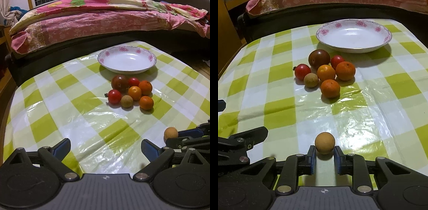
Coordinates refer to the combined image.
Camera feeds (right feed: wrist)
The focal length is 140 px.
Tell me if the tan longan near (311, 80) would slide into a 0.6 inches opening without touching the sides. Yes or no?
No.
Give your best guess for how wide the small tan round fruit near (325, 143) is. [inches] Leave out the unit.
0.9
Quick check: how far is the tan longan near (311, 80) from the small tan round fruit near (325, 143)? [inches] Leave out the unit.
4.8
